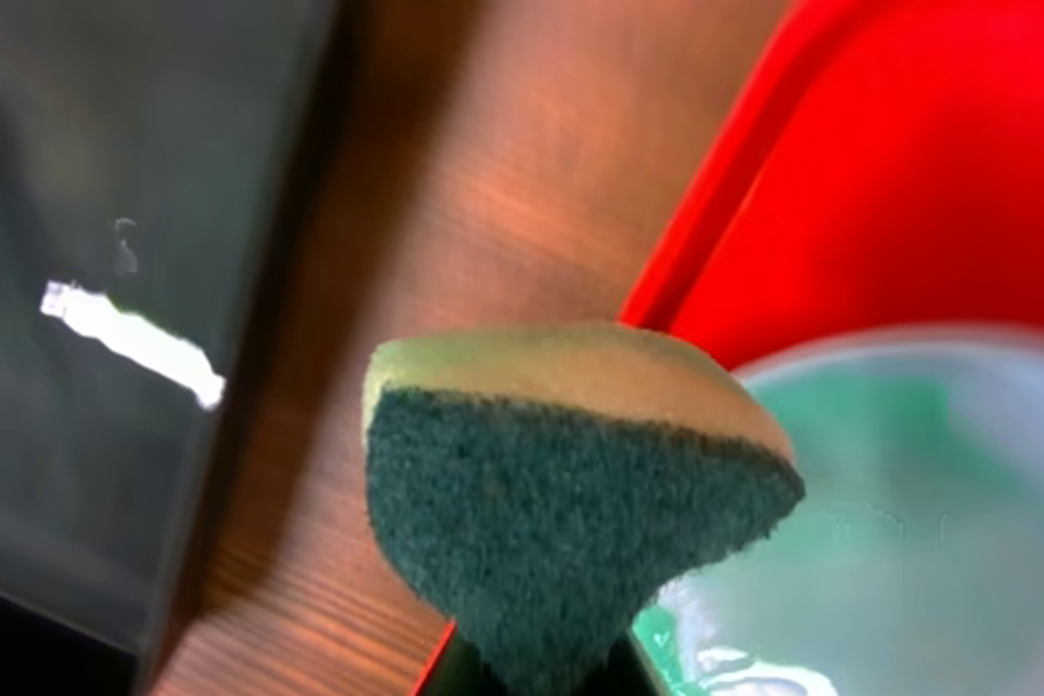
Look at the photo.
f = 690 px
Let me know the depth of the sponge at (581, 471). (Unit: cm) The sponge at (581, 471) appears at a camera distance of 6.6 cm.
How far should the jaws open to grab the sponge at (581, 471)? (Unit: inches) The width across the sponge at (581, 471) works out to 1.7 in.
